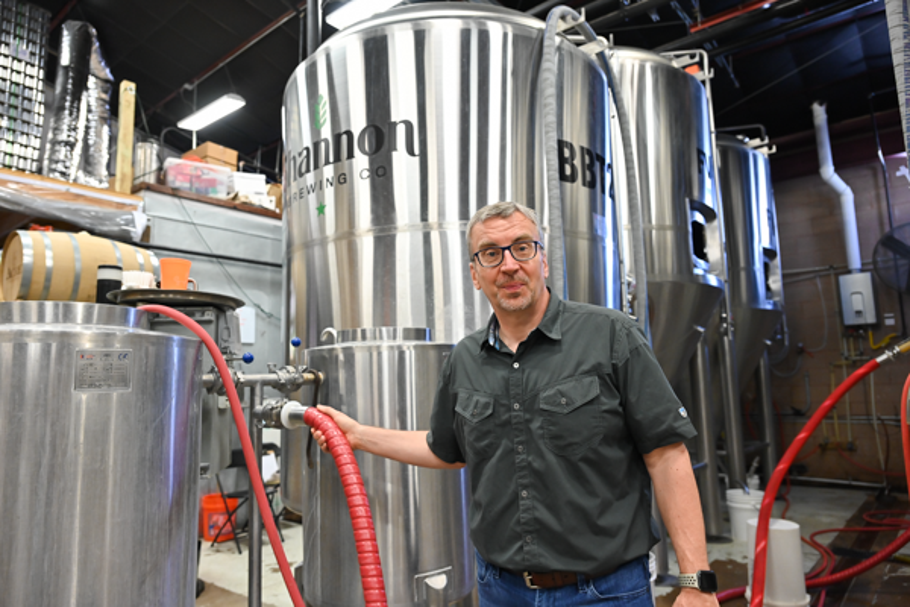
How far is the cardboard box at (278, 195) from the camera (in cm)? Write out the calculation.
Opposite edges: (278, 182), (278, 212)
Real span ≈ 34.8 cm
Span in pixels = 212 - 182 = 30 px
Focal length ≈ 590 px
Depth = focal length · real span / span in pixels = 590 · 34.8 / 30 = 684.4 cm
